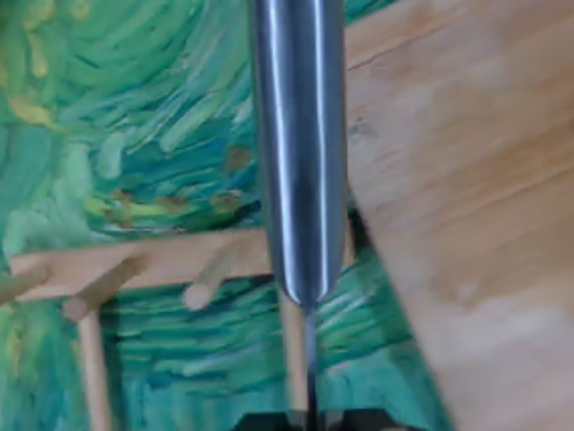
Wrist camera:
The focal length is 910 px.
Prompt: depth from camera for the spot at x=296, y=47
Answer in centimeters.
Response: Its depth is about 14.6 centimeters.

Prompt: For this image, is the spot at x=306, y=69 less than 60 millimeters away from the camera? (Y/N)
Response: N.

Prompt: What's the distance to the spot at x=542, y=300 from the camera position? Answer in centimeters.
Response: About 41.1 centimeters from the camera.

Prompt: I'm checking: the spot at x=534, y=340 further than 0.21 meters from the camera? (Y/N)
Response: Y.

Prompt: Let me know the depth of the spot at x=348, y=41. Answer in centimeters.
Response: About 40.0 centimeters.

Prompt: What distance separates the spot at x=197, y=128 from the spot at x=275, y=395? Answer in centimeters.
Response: roughly 13.3 centimeters

